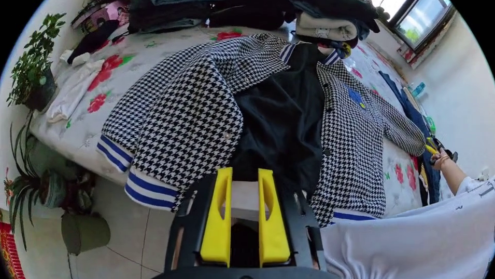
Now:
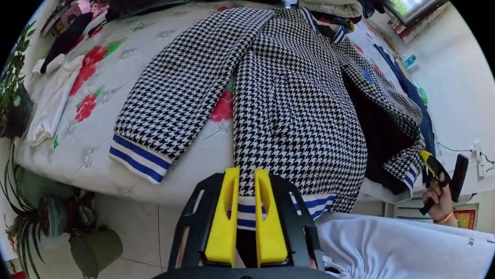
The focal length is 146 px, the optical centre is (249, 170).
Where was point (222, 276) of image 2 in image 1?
on the gripper
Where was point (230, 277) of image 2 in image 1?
on the gripper
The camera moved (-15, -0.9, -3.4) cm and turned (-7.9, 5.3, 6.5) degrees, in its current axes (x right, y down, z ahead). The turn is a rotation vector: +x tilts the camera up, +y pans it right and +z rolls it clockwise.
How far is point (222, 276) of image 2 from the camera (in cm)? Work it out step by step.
In image 1: it moves with the camera, so can't triangulate
Estimated depth ≈ 4.8 cm
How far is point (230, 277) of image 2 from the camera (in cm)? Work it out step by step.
In image 1: it moves with the camera, so can't triangulate
Estimated depth ≈ 4.7 cm
